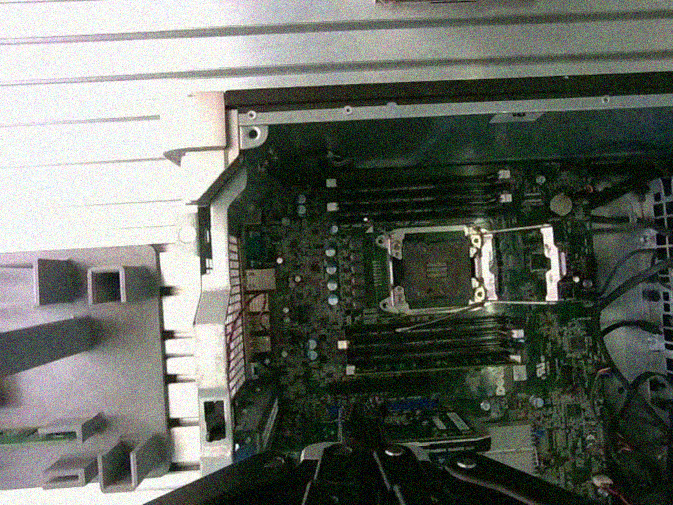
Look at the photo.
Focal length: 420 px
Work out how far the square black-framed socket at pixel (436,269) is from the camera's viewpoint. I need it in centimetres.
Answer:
Maybe 36.2 cm.
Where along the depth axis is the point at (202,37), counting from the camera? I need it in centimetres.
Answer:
Looks like 38.4 cm.
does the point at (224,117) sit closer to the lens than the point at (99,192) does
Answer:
yes
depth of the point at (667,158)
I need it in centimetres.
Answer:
Roughly 36.2 cm from the viewpoint.
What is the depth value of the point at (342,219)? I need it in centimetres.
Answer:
Its depth is about 36.0 cm.
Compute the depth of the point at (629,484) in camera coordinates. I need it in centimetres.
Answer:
Estimated at 35.3 cm.
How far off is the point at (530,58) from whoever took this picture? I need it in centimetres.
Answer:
Roughly 38.5 cm from the viewpoint.
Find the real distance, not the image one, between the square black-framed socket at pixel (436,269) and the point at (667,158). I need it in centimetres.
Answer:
My estimate is 22.6 cm.
